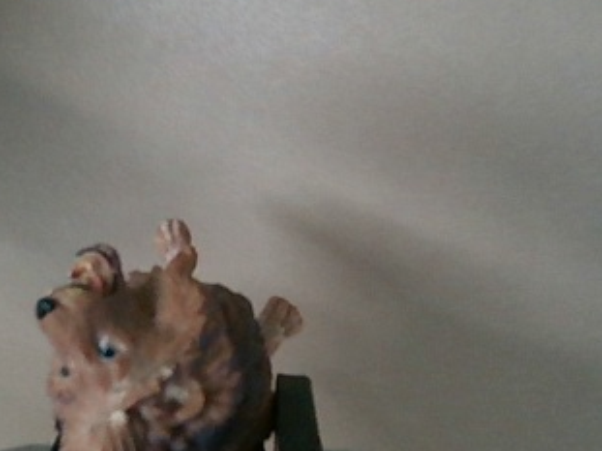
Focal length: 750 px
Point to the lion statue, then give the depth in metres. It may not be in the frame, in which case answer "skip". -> <161, 380>, 0.11m
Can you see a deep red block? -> No.
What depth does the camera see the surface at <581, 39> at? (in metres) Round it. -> 0.23m.
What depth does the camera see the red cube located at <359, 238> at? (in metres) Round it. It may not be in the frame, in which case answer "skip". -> skip
